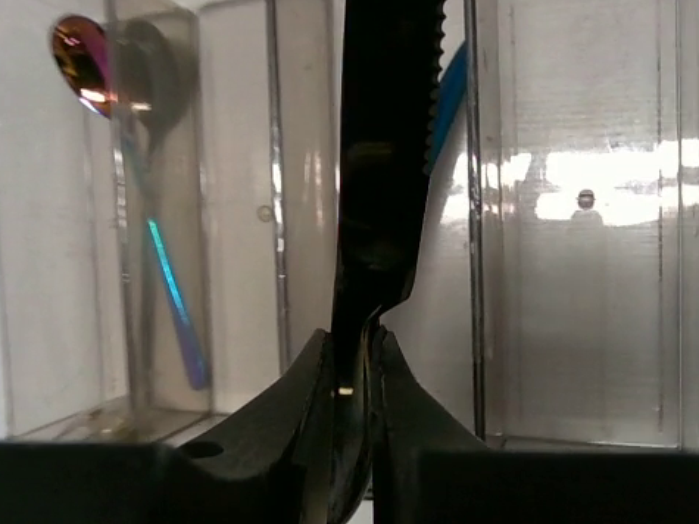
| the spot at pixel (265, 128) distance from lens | 30.4 cm |
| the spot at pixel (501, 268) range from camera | 26.1 cm |
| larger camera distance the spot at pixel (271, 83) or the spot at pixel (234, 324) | the spot at pixel (234, 324) |
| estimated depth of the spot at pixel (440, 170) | 27.1 cm |
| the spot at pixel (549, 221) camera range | 25.4 cm |
